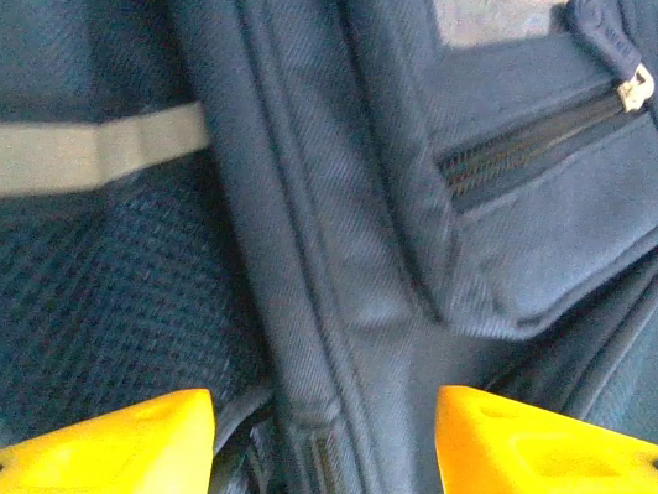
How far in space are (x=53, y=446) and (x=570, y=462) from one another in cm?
7.5

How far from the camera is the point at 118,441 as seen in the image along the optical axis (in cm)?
7.1

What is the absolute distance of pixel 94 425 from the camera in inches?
2.93

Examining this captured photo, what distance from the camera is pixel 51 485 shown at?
6.1 cm

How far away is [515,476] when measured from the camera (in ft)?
0.206

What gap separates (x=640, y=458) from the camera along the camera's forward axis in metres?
0.067

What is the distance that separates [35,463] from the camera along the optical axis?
0.211ft

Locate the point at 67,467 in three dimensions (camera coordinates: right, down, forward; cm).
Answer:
(-3.7, 3.1, 6.8)

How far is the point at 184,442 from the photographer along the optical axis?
0.077 m

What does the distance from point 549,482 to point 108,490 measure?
2.15 inches

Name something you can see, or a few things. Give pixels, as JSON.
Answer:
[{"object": "backpack", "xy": [309, 244]}]

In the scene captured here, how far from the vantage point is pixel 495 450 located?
6.8 centimetres

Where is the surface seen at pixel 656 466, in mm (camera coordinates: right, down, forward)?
(42, 28, 65)
